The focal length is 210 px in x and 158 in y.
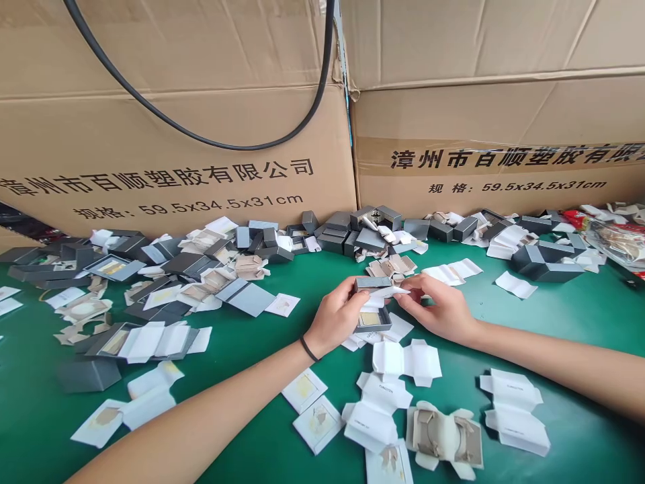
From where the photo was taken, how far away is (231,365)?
302 mm

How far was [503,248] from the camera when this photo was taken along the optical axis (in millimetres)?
348

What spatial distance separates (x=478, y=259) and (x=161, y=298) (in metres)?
0.523

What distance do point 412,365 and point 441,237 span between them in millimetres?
299

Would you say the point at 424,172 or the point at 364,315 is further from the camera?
the point at 424,172

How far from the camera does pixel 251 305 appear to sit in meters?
0.339

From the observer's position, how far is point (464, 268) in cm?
33.8

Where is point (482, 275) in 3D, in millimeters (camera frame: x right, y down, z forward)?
(274, 76, 323)

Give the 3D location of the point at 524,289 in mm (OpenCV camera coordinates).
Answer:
(320, 101, 288)

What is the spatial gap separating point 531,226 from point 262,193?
530 mm

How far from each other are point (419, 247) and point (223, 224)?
0.368 m

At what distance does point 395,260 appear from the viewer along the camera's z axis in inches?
14.58

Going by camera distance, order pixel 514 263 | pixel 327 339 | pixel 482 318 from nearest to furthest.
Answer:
pixel 327 339, pixel 482 318, pixel 514 263

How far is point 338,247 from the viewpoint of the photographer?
41.9 centimetres

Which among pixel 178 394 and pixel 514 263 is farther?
pixel 514 263

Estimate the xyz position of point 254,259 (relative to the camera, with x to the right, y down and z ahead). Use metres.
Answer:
(-0.111, 0.040, 0.392)

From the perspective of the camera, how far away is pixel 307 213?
444 mm

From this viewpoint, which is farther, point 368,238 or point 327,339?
point 368,238

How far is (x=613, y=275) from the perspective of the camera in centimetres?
27.6

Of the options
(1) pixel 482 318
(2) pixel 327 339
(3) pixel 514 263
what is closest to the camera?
(2) pixel 327 339

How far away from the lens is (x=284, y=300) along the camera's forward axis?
0.358 meters

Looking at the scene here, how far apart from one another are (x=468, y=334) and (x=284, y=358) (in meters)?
0.212

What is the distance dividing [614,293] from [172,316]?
683mm
